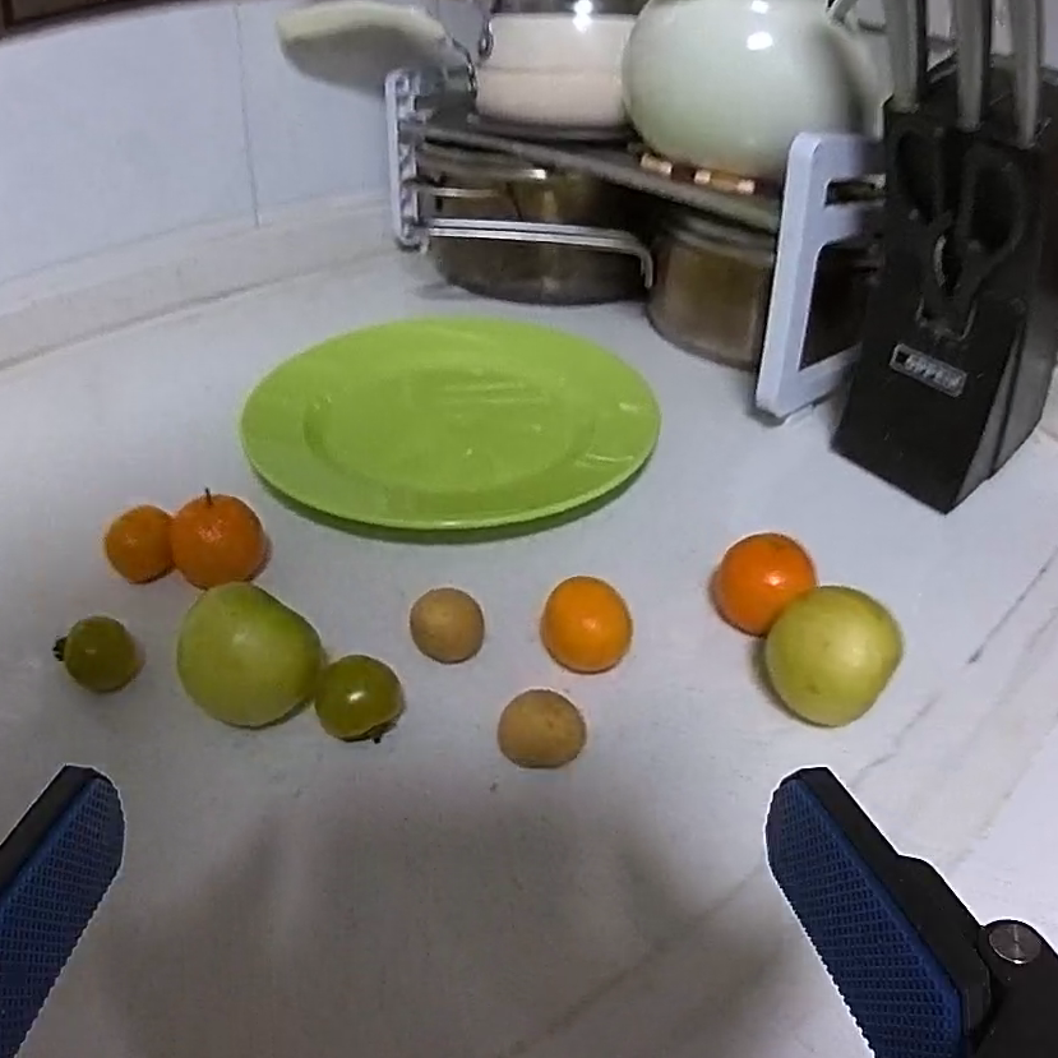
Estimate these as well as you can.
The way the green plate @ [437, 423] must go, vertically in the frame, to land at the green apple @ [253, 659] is down.
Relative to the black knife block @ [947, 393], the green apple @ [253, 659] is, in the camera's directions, 31.3 cm left, 11.1 cm down and 8.6 cm back.
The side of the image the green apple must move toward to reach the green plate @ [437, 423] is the right.
